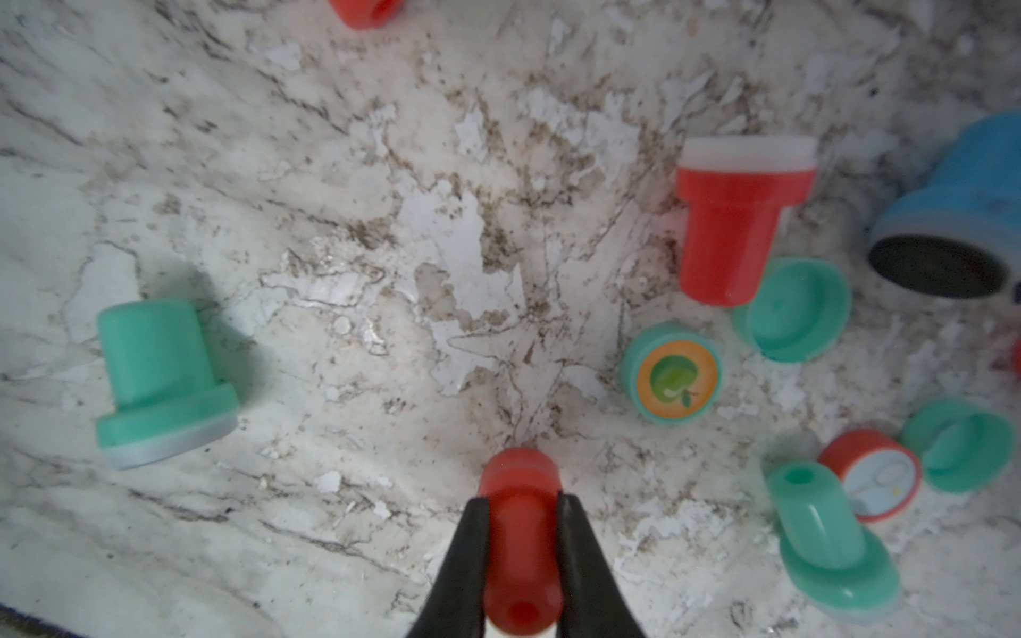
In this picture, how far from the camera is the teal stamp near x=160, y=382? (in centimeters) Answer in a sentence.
The teal stamp near x=160, y=382 lies at roughly 8.4 centimeters from the camera.

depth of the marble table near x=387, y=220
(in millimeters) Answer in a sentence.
The marble table near x=387, y=220 appears at a camera distance of 93 millimeters.

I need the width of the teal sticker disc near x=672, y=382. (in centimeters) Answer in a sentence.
To fit around the teal sticker disc near x=672, y=382, the fingers should spread 2.6 centimeters.

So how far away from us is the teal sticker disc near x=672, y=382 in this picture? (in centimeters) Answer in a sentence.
Relative to the camera, the teal sticker disc near x=672, y=382 sits at a depth of 9.8 centimeters.

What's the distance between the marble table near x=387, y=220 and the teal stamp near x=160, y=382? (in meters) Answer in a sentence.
The distance separating the marble table near x=387, y=220 and the teal stamp near x=160, y=382 is roughly 0.063 meters.

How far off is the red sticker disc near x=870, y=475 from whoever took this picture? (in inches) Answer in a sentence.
The distance from the camera to the red sticker disc near x=870, y=475 is 4.2 inches.

